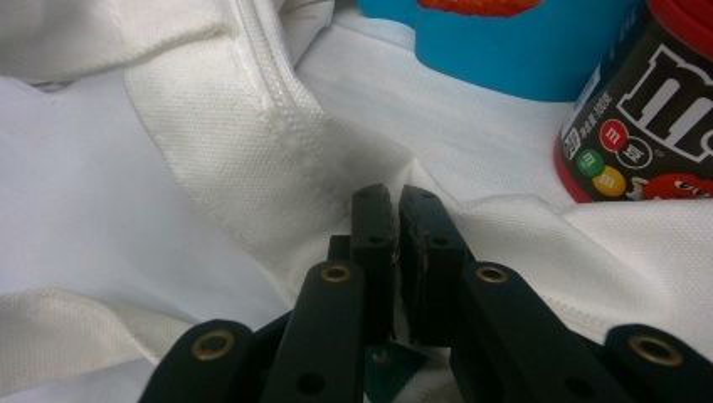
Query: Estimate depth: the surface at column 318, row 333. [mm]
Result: 56 mm
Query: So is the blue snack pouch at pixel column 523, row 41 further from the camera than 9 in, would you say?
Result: nope
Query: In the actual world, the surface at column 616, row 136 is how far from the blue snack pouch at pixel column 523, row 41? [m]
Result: 0.057 m
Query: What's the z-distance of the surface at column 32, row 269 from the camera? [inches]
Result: 4.8 in
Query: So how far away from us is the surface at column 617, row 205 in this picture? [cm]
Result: 9.2 cm
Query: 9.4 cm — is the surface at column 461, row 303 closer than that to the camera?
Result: yep
